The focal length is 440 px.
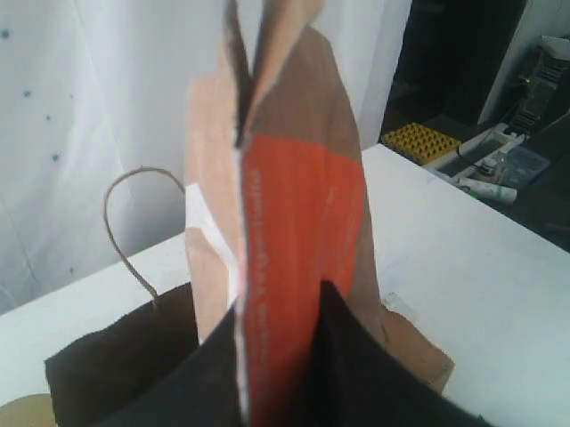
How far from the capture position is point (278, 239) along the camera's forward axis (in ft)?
0.261

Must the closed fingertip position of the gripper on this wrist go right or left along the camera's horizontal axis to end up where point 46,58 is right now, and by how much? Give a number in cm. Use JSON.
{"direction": "left", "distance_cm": 29.0}

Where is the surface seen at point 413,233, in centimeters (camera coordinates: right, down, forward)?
(23.1, 7.0, 78.0)

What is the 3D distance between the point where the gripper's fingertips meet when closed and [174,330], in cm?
24.5

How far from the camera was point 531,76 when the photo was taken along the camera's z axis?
249.2 cm

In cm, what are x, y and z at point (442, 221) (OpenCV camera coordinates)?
(29.3, 5.0, 81.3)

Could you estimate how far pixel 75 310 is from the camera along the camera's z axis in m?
0.625

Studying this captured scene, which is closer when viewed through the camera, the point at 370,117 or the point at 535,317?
the point at 535,317

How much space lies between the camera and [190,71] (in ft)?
2.190

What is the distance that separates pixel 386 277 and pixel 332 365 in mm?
641

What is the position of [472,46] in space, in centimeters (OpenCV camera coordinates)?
(104.6, -81.7, 245.2)

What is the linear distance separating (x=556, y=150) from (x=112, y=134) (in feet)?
8.088

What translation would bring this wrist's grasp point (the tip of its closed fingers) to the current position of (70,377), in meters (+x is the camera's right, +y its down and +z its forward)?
(-0.134, 0.083, 0.156)

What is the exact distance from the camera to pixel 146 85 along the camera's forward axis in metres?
0.635

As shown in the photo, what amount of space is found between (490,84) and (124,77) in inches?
92.36

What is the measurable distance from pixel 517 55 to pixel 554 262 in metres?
2.091

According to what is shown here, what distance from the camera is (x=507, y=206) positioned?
6.501 ft

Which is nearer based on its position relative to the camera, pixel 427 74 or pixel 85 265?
pixel 85 265

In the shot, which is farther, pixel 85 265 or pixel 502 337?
pixel 85 265

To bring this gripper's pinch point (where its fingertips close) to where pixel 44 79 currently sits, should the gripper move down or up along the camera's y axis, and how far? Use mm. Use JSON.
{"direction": "up", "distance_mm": 174}

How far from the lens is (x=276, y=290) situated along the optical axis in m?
0.079

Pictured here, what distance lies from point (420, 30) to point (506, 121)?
739mm

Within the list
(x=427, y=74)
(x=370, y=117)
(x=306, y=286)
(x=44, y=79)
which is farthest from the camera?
(x=427, y=74)

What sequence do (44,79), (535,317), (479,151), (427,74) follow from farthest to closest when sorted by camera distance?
(427,74) > (479,151) > (535,317) > (44,79)

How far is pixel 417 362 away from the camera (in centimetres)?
28.0

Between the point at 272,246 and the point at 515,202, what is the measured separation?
7.218 ft

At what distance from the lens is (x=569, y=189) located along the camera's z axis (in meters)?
2.123
